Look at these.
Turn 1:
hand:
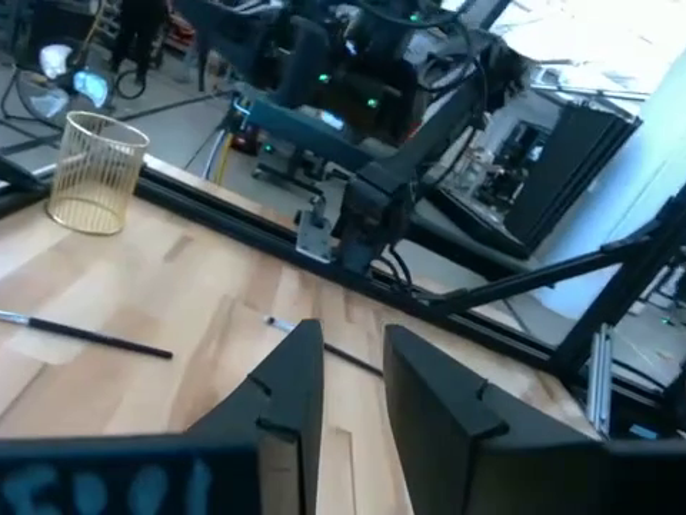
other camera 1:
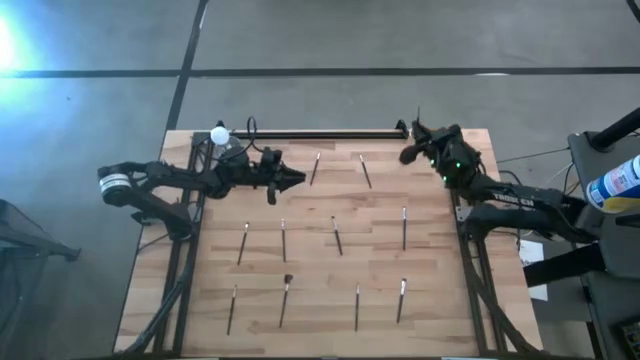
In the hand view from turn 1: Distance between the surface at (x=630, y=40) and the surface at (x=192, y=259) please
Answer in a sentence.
Between the surface at (x=630, y=40) and the surface at (x=192, y=259), the distance is 4.42 m.
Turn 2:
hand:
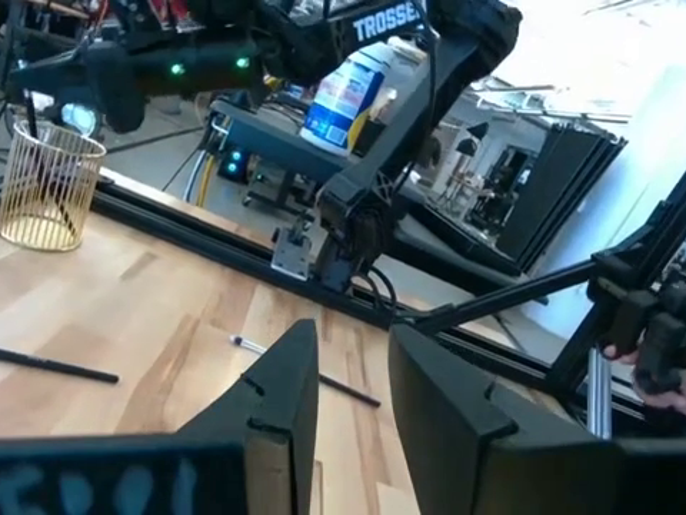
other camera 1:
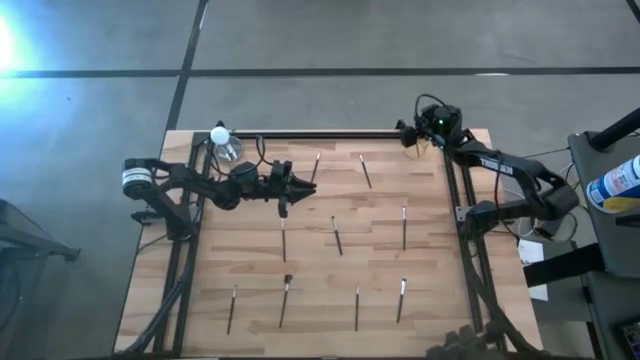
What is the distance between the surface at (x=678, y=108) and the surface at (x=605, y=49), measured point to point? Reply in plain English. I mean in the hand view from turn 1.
Straight-line distance, the surface at (x=678, y=108) to the surface at (x=605, y=49): 0.82 m.
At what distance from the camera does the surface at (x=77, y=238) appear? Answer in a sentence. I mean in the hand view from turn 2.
Looking through the camera, the surface at (x=77, y=238) is about 0.46 m away.
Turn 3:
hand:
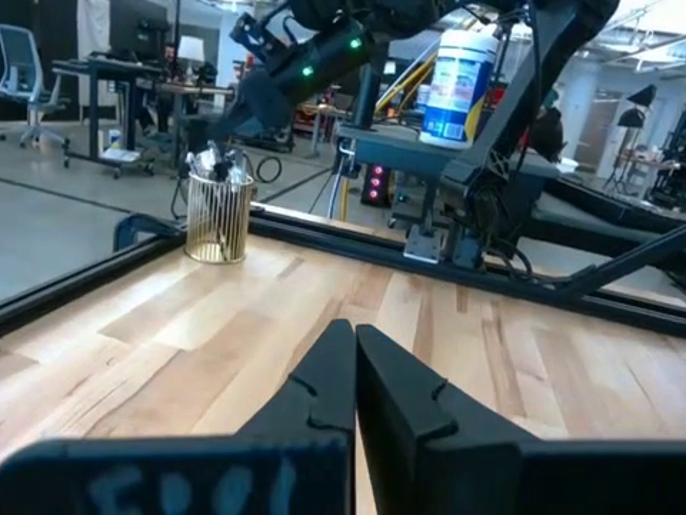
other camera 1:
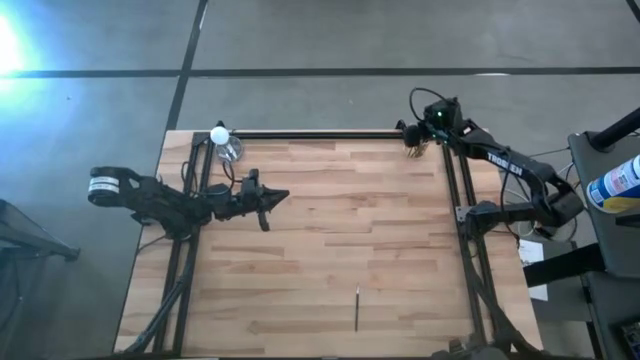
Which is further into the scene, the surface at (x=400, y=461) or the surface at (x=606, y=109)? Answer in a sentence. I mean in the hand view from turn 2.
Comparing the surface at (x=400, y=461) with the surface at (x=606, y=109), the object at greater depth is the surface at (x=606, y=109).
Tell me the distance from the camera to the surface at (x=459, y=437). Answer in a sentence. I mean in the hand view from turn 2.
From the lens, the surface at (x=459, y=437) is about 0.07 m away.
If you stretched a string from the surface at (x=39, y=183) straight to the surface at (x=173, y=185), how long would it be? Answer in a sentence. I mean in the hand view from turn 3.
Going straight from the surface at (x=39, y=183) to the surface at (x=173, y=185) covers 1.04 m.
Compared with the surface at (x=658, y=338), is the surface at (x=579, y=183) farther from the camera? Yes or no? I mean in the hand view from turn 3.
Yes
